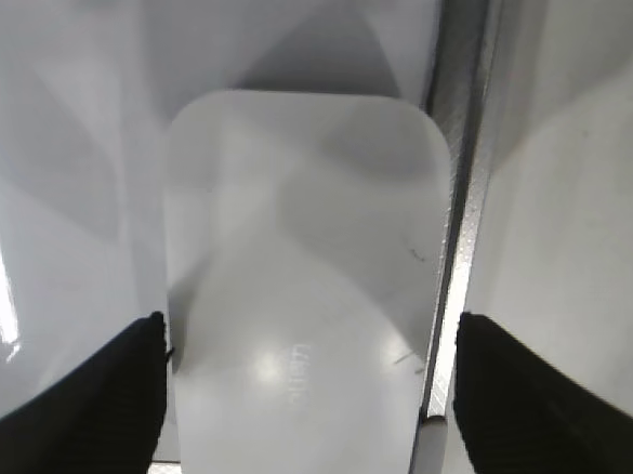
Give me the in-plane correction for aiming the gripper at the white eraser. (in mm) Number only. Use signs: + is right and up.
0, 8
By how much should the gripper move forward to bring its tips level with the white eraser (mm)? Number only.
6
